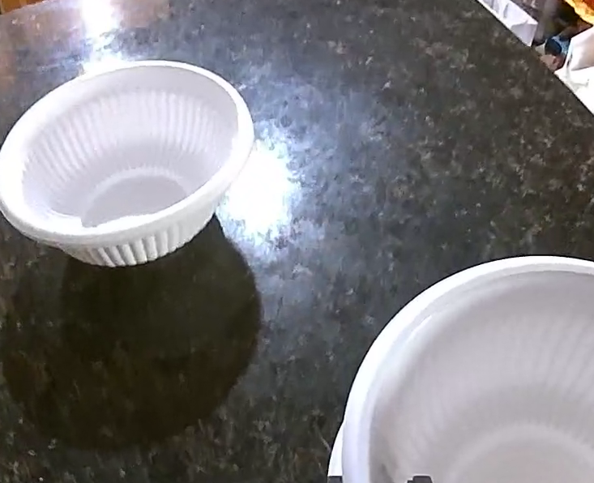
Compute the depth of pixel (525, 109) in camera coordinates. roughly 0.425 m
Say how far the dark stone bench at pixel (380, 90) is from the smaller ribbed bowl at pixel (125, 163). roughly 0.188 m
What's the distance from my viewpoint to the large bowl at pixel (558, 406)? roughly 0.184 m
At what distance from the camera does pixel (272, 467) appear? roughly 0.251 m
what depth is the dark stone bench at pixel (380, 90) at roughly 0.430 m
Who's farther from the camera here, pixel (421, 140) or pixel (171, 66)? pixel (421, 140)
